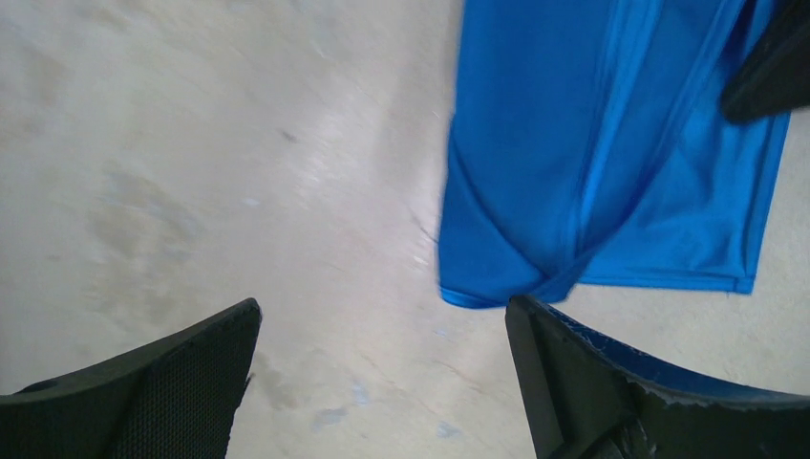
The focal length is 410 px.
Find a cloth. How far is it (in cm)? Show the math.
Location: (608, 188)
Opposite edges: (448, 153), (780, 153)
Size in the image = 780 − 448 = 332 px
True size ≈ 16.1 cm
Distance = focal length × true size / size in the image = 410 × 16.1 / 332 = 19.9 cm
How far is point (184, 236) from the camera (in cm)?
29.2
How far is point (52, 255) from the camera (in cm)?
32.8
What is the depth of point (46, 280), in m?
0.340
